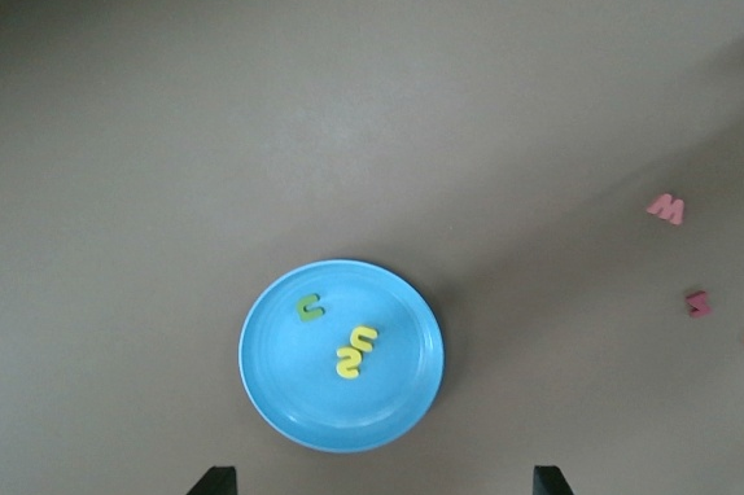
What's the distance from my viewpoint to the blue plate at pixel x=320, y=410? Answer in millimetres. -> 515 mm.
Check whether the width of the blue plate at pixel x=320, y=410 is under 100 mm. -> No.
